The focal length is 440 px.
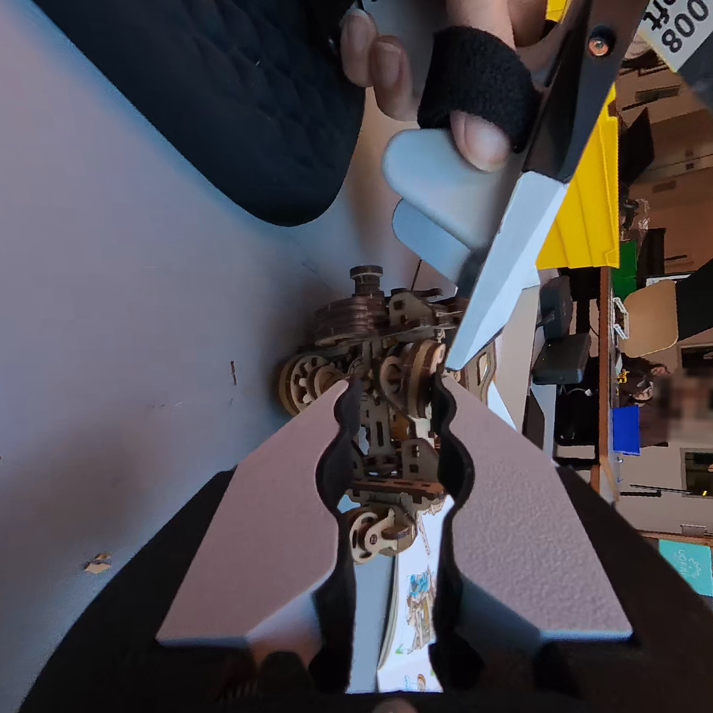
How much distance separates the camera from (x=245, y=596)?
66mm

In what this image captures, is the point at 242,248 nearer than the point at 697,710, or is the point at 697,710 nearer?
the point at 697,710

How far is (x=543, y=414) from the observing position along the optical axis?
0.586 metres

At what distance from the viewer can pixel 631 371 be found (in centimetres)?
225.5

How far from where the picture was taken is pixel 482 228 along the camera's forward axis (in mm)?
151

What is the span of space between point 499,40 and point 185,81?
0.305 feet

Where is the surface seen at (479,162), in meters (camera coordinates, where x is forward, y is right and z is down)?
(0.150, 0.041, -0.061)

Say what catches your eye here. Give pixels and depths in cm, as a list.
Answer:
- wheel (408, 374): 15.1 cm

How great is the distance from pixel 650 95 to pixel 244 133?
15.235 feet

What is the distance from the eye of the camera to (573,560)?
67 millimetres

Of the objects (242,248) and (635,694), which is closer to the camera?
(635,694)

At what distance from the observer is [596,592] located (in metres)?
0.060

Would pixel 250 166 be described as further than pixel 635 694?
Yes

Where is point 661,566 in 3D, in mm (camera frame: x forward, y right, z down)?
(64, 51, 35)

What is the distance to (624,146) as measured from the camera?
2.232 metres

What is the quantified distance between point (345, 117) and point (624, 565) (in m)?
0.211

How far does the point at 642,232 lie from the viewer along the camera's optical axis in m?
2.476

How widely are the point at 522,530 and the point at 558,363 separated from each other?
0.518 meters
